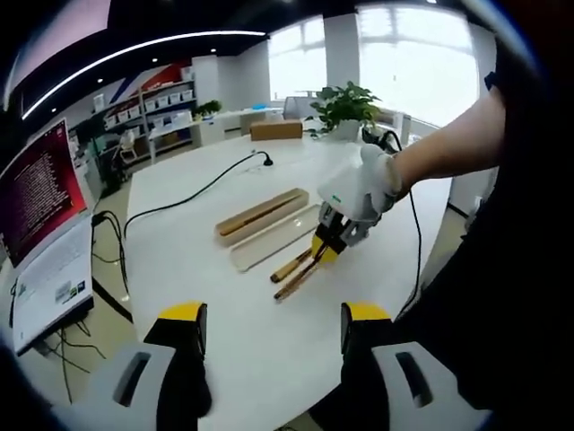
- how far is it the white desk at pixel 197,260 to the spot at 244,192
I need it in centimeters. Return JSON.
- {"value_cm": 26.1}
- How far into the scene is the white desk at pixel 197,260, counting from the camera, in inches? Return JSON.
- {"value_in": 13.1}
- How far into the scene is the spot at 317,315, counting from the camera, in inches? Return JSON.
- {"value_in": 9.5}
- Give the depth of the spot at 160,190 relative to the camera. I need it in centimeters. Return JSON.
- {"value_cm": 60.6}
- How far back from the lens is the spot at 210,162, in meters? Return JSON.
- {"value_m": 0.776}
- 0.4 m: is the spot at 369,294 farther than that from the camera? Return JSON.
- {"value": false}
